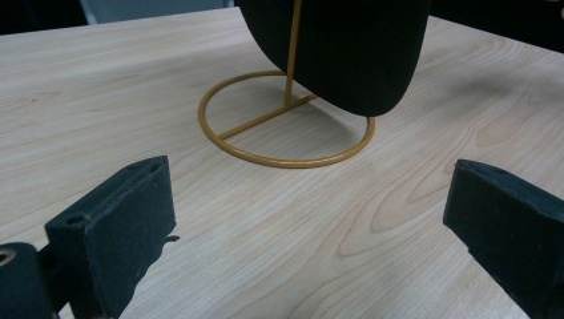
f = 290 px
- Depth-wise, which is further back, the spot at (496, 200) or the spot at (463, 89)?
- The spot at (463, 89)
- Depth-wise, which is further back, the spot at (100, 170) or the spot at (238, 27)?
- The spot at (238, 27)
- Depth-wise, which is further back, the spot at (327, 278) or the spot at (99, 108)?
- The spot at (99, 108)
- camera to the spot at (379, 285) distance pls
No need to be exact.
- 15 cm
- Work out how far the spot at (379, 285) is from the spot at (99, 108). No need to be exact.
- 26 cm
